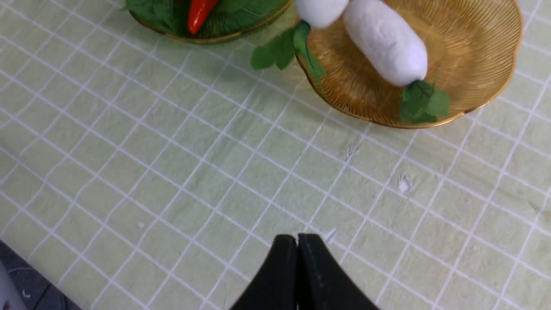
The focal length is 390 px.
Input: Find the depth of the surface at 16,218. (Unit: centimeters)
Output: 45.3 centimeters
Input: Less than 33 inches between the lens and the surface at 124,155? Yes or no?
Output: yes
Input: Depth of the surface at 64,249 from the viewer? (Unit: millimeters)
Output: 435 millimeters
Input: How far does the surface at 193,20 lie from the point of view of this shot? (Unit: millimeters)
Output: 492 millimeters
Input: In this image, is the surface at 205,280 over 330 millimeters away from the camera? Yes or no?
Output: yes
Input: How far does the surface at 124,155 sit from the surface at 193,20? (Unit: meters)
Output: 0.188 meters
